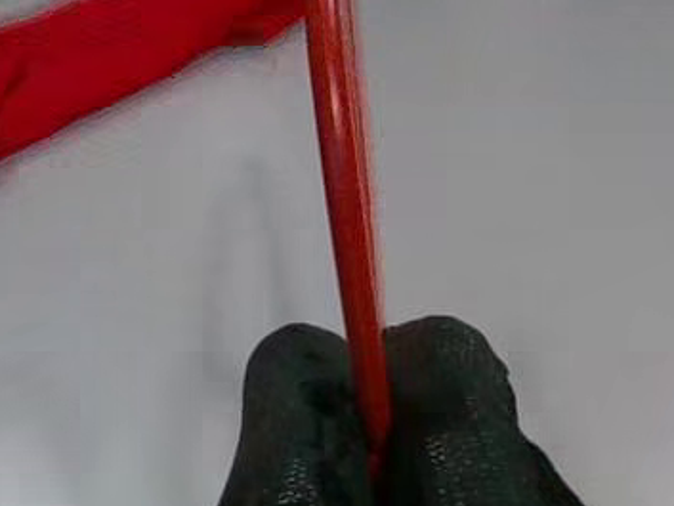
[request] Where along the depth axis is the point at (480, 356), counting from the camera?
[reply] 8.0 cm.
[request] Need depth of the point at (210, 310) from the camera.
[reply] Around 27.2 cm.
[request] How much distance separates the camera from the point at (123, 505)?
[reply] Somewhere near 19.6 cm.
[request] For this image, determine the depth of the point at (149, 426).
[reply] Around 22.1 cm.
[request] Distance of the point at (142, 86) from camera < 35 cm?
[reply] Nope.
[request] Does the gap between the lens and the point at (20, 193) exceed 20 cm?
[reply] Yep.
